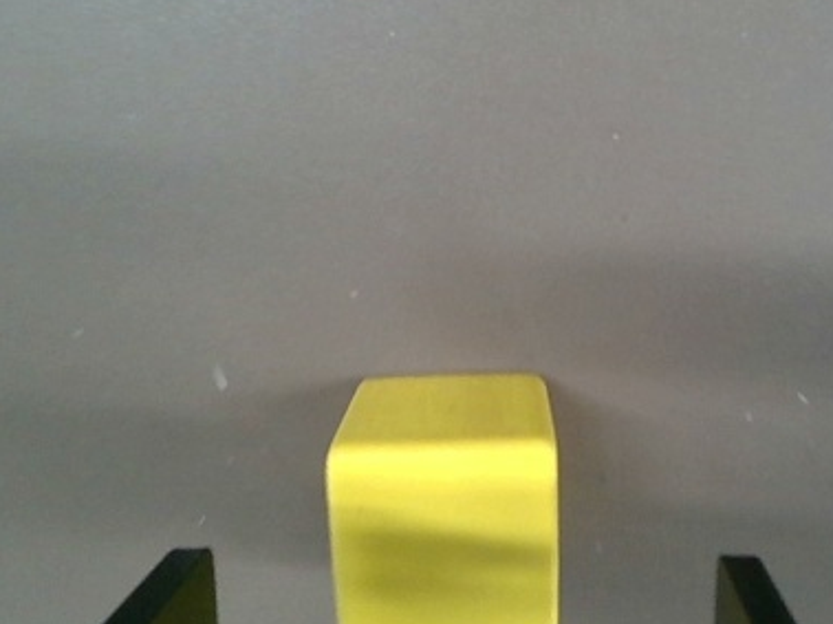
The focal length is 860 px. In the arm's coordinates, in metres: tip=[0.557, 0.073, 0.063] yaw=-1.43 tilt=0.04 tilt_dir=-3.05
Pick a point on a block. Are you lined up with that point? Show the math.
Block: pixel (441, 510)
Going straight down, the gripper lands at: (478, 530)
Offset right in the picture ≈ -0.008 m
Offset up in the picture ≈ 0.004 m
Picture right, in the arm's axes = (cos(yaw), sin(yaw)) = (cos(-1.43), sin(-1.43)) = (0.140, -0.990)
Picture up, in the arm's axes = (-sin(yaw), cos(yaw)) = (0.990, 0.140)
Move = offset right × picture right + offset up × picture up = -0.008 × (0.140, -0.990) + 0.004 × (0.990, 0.140) = (0.003, 0.008) m
Goal = tip + move = (0.557, 0.073) + (0.003, 0.008) = (0.560, 0.081) m
Length of the move = √(0.003² + 0.008²) = 0.009 m
Lined up (within 0.02 m)? 0.009 < 0.02, so yes
